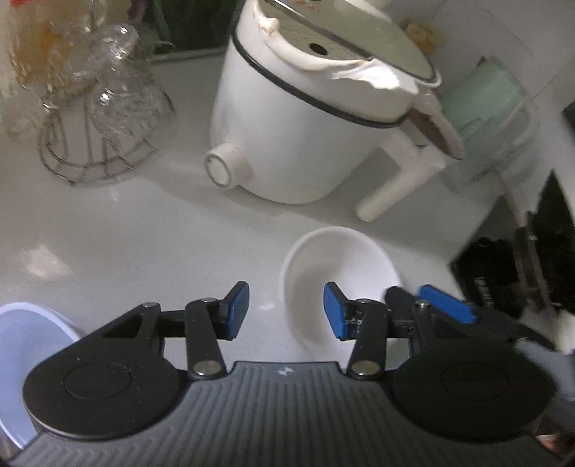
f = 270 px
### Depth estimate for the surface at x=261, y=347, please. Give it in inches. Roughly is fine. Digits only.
8

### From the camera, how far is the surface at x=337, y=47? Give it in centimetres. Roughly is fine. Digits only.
12

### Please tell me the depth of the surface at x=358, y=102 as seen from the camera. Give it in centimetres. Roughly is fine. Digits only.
15

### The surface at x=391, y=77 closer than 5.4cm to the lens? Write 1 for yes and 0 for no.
0

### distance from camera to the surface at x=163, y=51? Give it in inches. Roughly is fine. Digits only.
12

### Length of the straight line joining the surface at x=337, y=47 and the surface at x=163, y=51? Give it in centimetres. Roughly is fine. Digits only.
30

